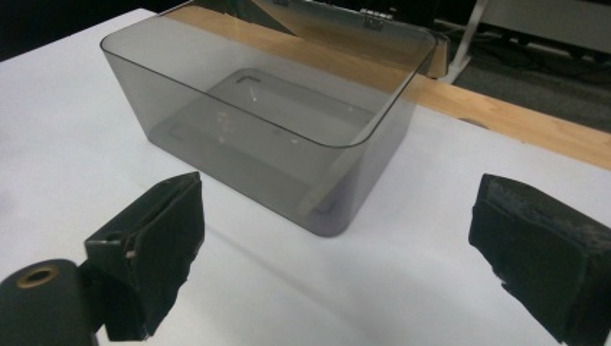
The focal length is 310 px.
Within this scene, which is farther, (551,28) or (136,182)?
(551,28)

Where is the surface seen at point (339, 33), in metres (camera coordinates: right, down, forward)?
(0.034, -0.136, 0.308)

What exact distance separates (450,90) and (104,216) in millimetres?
416

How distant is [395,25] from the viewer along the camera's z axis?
0.897 feet

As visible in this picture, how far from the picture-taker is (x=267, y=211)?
0.846 ft

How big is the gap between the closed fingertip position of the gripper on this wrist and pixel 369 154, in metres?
0.090

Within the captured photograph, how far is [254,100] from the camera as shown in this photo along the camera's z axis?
0.360 m

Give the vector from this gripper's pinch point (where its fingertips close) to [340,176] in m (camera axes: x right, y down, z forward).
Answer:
(0.012, -0.004, 0.072)

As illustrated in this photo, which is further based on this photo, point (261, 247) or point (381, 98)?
point (381, 98)

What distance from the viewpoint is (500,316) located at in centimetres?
20.5

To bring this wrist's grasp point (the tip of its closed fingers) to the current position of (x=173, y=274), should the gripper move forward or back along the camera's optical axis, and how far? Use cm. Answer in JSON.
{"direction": "back", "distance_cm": 3.9}

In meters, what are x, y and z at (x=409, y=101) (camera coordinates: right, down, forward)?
(0.083, -0.056, 0.247)

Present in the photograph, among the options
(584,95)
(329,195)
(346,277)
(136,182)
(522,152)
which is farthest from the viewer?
(584,95)

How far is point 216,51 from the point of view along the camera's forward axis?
1.173ft

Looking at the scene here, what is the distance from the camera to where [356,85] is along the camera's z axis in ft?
1.097

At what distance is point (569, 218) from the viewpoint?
0.217ft

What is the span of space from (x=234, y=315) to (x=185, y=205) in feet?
0.503

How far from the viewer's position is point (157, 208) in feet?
0.229

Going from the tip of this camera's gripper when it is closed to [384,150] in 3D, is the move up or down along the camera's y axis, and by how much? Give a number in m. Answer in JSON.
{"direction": "up", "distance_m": 0.023}

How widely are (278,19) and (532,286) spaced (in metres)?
0.334

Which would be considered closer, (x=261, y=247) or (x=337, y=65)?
(x=261, y=247)

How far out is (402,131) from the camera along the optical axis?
0.955 ft

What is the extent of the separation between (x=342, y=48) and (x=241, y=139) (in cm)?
16.8

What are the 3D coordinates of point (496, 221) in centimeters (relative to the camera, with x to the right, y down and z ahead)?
(5.0, 1.3, 8.2)

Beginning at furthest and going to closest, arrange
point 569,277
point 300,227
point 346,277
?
point 300,227, point 346,277, point 569,277

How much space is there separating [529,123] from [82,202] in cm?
47.6

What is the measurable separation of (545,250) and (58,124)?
411 millimetres
